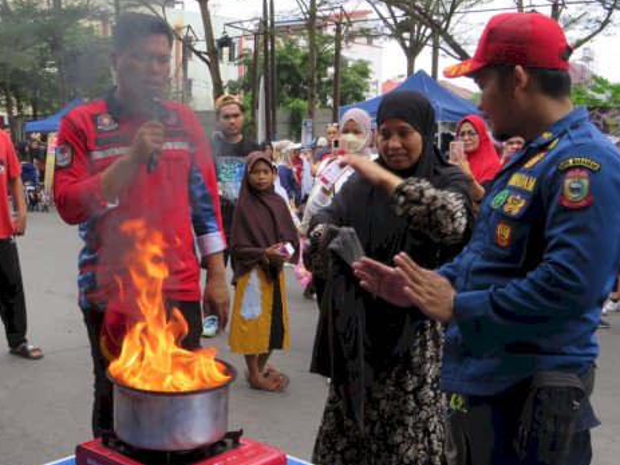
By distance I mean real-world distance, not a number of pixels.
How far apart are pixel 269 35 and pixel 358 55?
52834 mm

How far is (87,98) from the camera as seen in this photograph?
2625mm

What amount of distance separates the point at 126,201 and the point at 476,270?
1194 mm

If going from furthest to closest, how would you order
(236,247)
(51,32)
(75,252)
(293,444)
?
1. (75,252)
2. (236,247)
3. (293,444)
4. (51,32)

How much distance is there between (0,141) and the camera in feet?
16.7

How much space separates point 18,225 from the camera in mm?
5251

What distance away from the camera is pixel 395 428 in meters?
2.63

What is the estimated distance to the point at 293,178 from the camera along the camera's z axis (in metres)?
11.5

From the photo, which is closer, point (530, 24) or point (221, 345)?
point (530, 24)

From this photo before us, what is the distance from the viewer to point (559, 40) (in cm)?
181

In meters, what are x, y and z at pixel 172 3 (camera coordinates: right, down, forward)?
(-0.47, -0.78, 2.43)

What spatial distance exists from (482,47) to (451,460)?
111cm

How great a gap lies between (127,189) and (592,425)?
156cm

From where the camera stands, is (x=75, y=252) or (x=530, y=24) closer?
(x=530, y=24)

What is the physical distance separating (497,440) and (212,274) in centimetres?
134

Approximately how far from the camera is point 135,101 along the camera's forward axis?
2.55m

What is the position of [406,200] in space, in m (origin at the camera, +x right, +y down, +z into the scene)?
(0.32, -0.11, 2.42)

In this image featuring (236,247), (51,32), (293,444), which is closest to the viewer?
(51,32)

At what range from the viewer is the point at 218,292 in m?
2.77

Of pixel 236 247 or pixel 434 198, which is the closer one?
pixel 434 198

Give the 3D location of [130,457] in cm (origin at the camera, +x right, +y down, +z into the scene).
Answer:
(-46, 58, 184)

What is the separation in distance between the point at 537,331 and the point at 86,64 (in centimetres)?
178

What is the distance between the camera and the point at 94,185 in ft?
7.81
